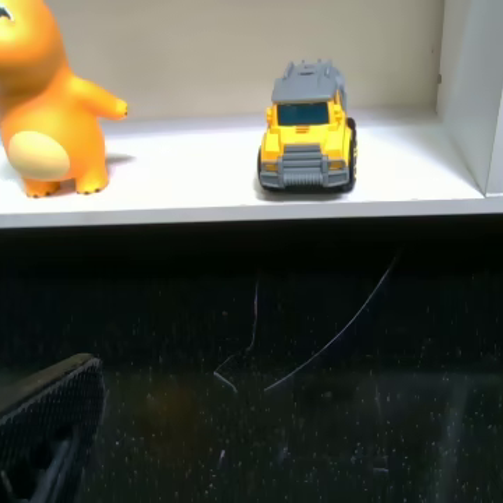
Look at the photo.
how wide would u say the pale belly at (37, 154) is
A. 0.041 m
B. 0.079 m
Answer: A. 0.041 m
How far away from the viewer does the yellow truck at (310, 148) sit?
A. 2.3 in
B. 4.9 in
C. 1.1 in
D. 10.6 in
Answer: D. 10.6 in
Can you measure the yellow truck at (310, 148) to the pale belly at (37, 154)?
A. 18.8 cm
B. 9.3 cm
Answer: A. 18.8 cm
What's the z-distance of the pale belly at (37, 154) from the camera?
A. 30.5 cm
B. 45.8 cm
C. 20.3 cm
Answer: A. 30.5 cm
